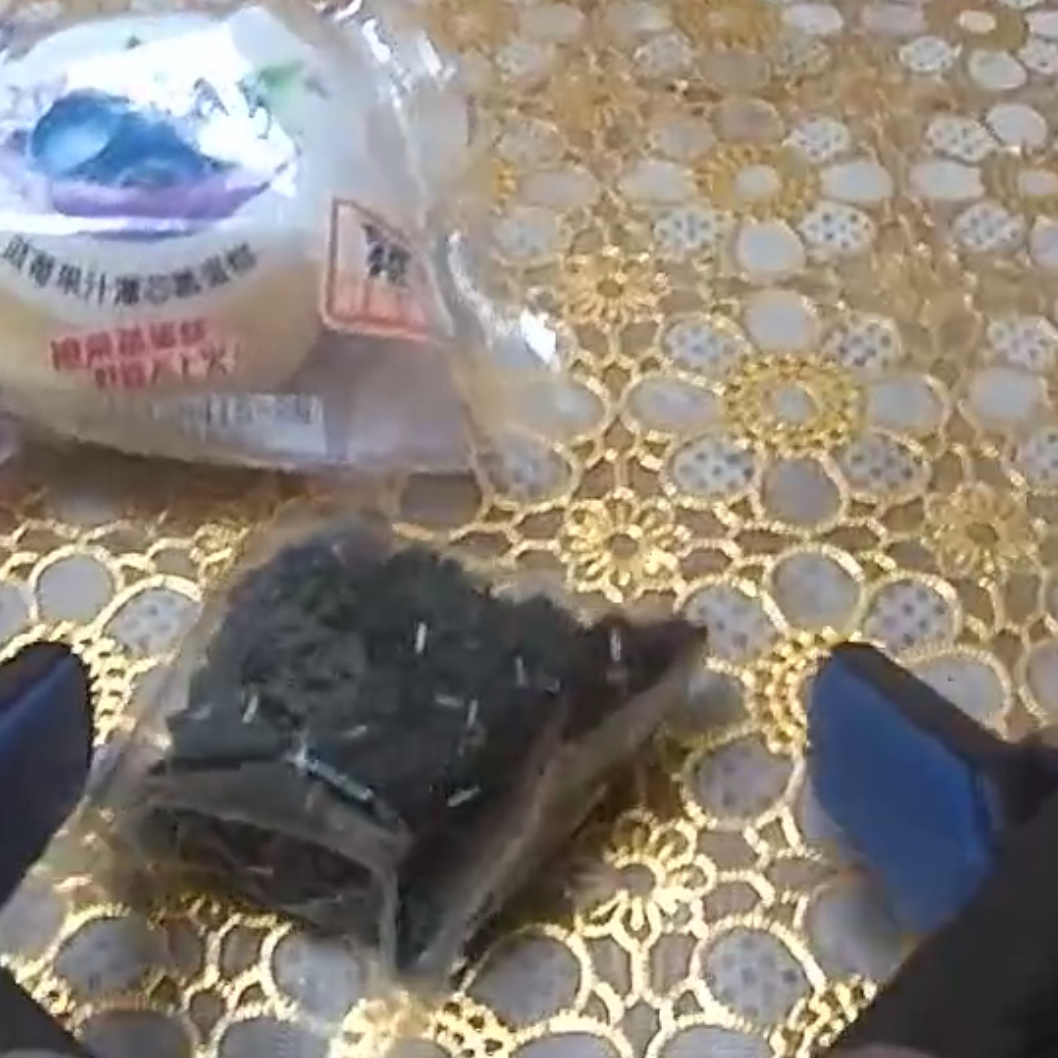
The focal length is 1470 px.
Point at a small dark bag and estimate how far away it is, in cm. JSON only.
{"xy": [397, 754], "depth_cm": 14.3}
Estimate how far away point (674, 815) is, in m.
0.16
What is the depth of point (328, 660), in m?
0.15
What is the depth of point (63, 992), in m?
0.15
